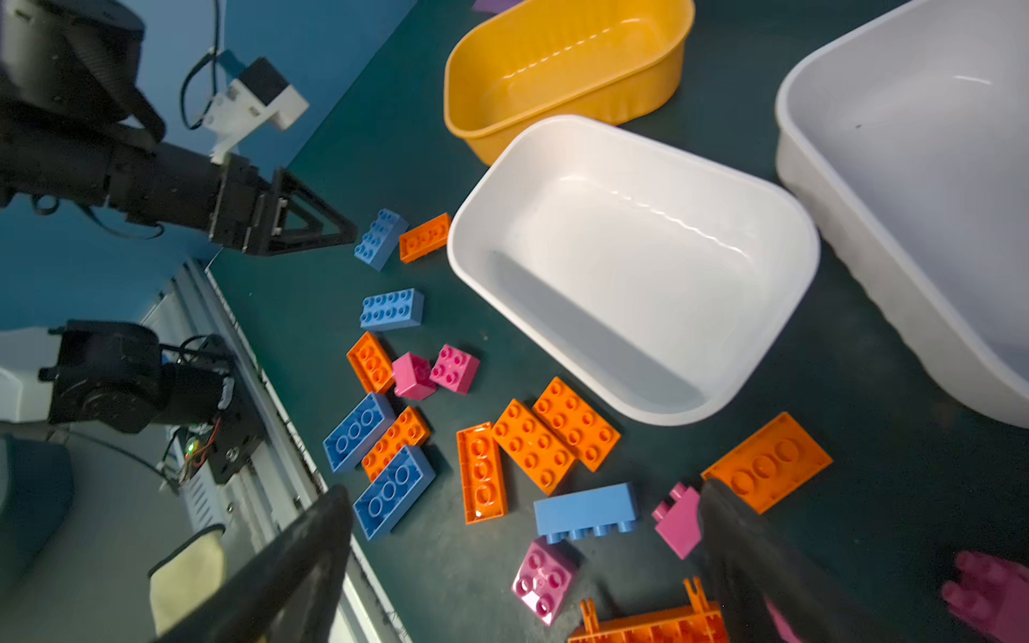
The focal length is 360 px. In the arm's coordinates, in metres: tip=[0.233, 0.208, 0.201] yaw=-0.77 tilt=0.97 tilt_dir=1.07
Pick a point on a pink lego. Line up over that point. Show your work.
Pink lego: at (677, 528)
Spot straight below the gripper: (607, 490)
Offset right in the picture ≈ 0.039 m
Offset up in the picture ≈ -0.018 m
Picture right, in the arm's axes = (cos(yaw), sin(yaw)) = (cos(-0.77), sin(-0.77)) = (0.718, -0.696)
Picture up, in the arm's axes = (-sin(yaw), cos(yaw)) = (0.696, 0.718)
Move = offset right · picture right + offset up · picture up = 0.039 · (0.718, -0.696) + (-0.018) · (0.696, 0.718) = (0.015, -0.040) m
Target = tip + move = (0.233, 0.208) + (0.015, -0.040) = (0.248, 0.168) m
Length of the move = √(0.015² + (-0.040)²) = 0.043 m
Lined up before moving (within 0.02 m)? 0.043 ≥ 0.02, so no
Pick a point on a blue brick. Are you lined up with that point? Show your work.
Blue brick: at (391, 494)
Spot straight below the gripper: (607, 490)
Offset right in the picture ≈ -0.183 m
Offset up in the picture ≈ -0.002 m
Picture right, in the arm's axes = (cos(yaw), sin(yaw)) = (cos(-0.77), sin(-0.77)) = (0.718, -0.696)
Picture up, in the arm's axes = (-sin(yaw), cos(yaw)) = (0.696, 0.718)
Move = offset right · picture right + offset up · picture up = -0.183 · (0.718, -0.696) + (-0.002) · (0.696, 0.718) = (-0.133, 0.126) m
Target = tip + move = (0.233, 0.208) + (-0.133, 0.126) = (0.100, 0.334) m
Length of the move = √((-0.133)² + 0.126²) = 0.183 m
Lined up (within 0.02 m)? 0.183 ≥ 0.02, so no
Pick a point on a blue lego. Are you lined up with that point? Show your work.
Blue lego: at (362, 427)
Spot straight below the gripper: (607, 490)
Offset right in the picture ≈ -0.218 m
Offset up in the picture ≈ 0.050 m
Picture right, in the arm's axes = (cos(yaw), sin(yaw)) = (cos(-0.77), sin(-0.77)) = (0.718, -0.696)
Picture up, in the arm's axes = (-sin(yaw), cos(yaw)) = (0.696, 0.718)
Move = offset right · picture right + offset up · picture up = -0.218 · (0.718, -0.696) + 0.050 · (0.696, 0.718) = (-0.122, 0.188) m
Target = tip + move = (0.233, 0.208) + (-0.122, 0.188) = (0.111, 0.396) m
Length of the move = √((-0.122)² + 0.188²) = 0.224 m
Lined up (within 0.02 m)? 0.224 ≥ 0.02, so no
